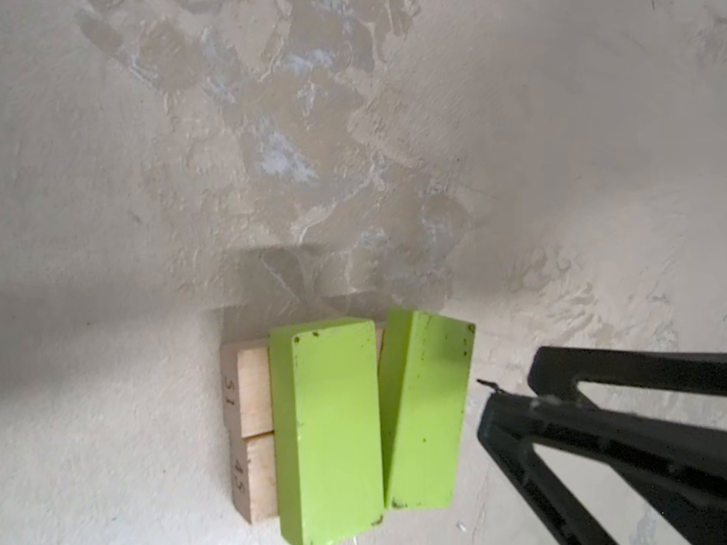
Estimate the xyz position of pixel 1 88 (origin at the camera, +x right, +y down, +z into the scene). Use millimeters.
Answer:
(-92, -43, 121)

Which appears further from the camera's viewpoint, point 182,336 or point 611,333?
point 611,333

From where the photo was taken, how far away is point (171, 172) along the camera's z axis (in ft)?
0.480

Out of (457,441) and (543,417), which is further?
(457,441)

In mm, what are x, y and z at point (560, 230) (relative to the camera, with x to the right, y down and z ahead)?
(98, -20, 262)

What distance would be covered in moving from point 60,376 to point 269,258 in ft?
0.227

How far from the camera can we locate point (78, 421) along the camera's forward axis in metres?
0.130

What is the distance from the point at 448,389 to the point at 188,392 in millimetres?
85

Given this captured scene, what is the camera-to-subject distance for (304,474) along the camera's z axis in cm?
13.9

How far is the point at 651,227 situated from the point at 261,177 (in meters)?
0.259

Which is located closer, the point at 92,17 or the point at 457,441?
the point at 92,17

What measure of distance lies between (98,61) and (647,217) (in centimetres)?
30.3

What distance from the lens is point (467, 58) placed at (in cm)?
22.2

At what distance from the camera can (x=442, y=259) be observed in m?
0.213

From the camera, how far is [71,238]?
5.12 inches

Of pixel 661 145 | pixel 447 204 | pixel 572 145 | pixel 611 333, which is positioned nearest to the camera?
pixel 447 204

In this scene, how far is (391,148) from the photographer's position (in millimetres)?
196

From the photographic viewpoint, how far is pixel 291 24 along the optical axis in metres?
0.171

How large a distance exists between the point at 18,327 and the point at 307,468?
84 mm

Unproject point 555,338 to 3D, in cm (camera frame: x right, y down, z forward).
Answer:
(9.5, 3.1, 26.0)

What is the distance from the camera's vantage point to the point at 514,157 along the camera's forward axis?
241 mm

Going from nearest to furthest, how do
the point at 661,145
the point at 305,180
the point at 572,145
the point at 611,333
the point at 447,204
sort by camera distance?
the point at 305,180, the point at 447,204, the point at 572,145, the point at 611,333, the point at 661,145
